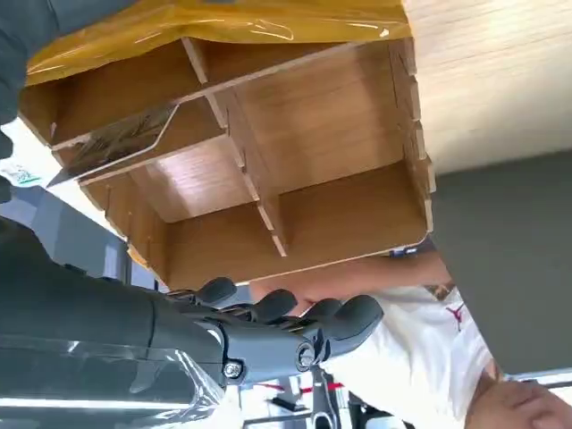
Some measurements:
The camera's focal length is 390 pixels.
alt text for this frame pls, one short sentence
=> A dark robotic hand is next to a wooden tray with compartments, with a person in a white shirt behind it.
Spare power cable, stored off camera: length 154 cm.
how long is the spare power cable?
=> The spare power cable is 154 cm long.
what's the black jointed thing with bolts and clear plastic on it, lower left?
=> a robotic hand and arm
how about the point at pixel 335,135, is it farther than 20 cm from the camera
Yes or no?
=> yes
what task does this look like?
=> handling or positioning a compartmented wooden organizer
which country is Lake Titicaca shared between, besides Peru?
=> Lake Titicaca is shared between Peru and Bolivia.
